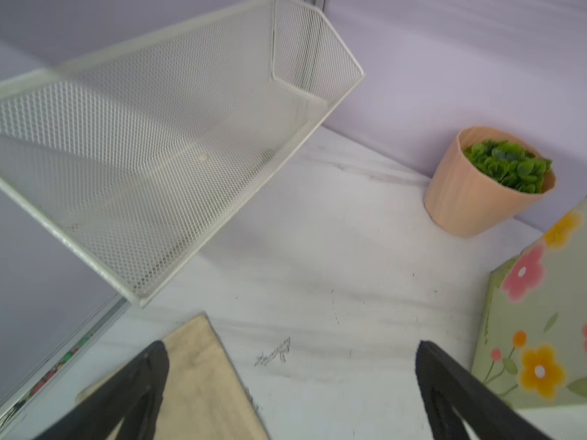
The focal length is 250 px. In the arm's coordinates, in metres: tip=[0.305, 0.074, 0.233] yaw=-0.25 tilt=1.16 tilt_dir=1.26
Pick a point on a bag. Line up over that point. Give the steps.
Bag: at (578, 305)
Where the gripper would land: (267, 409)
Gap right in the image: about 0.241 m
Gap up in the image: about 0.052 m
Image right, in the arm's axes = (cos(yaw), sin(yaw)) = (cos(-0.25), sin(-0.25)) = (0.969, -0.247)
Image up, in the arm's axes = (-sin(yaw), cos(yaw)) = (0.247, 0.969)
Move = gap right * image right + gap up * image up = 0.241 * (0.969, -0.247) + 0.052 * (0.247, 0.969) = (0.246, -0.009) m
New position = tip + move = (0.305, 0.074) + (0.246, -0.009) = (0.551, 0.065) m
Length of the move = sqrt(0.246^2 + (-0.009)^2) = 0.246 m
Lined up already (within 0.02 m)? 0.246 >= 0.02, so no
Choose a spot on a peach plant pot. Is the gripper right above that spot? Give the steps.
Peach plant pot: at (484, 182)
Where the gripper would land: (267, 409)
Gap right in the image: about 0.266 m
Gap up in the image: about 0.215 m
Image right, in the arm's axes = (cos(yaw), sin(yaw)) = (cos(-0.25), sin(-0.25)) = (0.969, -0.247)
Image up, in the arm's axes = (-sin(yaw), cos(yaw)) = (0.247, 0.969)
Move = gap right * image right + gap up * image up = 0.266 * (0.969, -0.247) + 0.215 * (0.247, 0.969) = (0.311, 0.143) m
New position = tip + move = (0.305, 0.074) + (0.311, 0.143) = (0.616, 0.217) m
Length of the move = sqrt(0.311^2 + 0.143^2) = 0.342 m
Lined up (within 0.02 m)? 0.342 >= 0.02, so no
